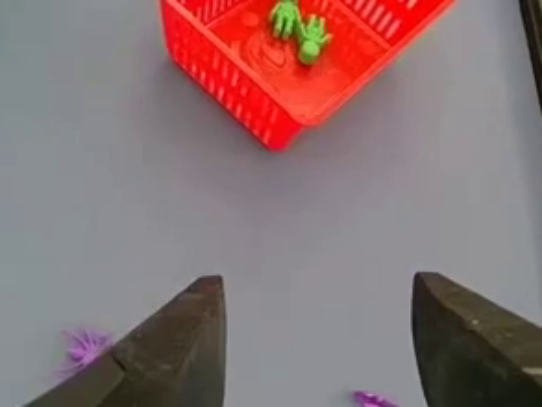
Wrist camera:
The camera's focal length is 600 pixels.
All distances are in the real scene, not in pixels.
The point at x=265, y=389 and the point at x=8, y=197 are 16 cm apart.
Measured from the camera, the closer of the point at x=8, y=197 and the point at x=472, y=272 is the point at x=8, y=197.
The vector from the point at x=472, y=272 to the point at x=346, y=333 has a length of 9 cm.
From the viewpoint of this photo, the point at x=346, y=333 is 31 cm away.
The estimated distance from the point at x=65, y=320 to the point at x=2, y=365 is 3 cm.
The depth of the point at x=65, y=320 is 27 cm.
